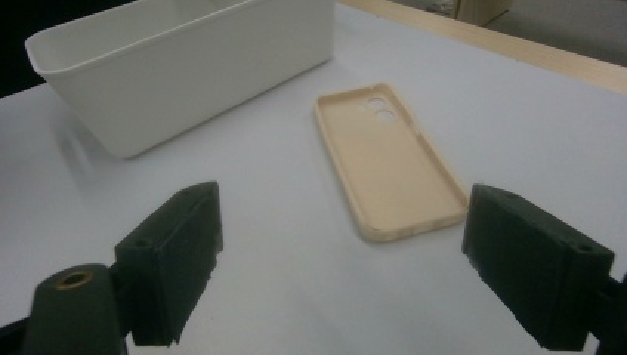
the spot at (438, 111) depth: 30.1 cm.
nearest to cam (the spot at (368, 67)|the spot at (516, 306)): The spot at (516, 306).
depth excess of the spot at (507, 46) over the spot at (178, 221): 33.6 cm.
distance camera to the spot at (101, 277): 6.2 cm.
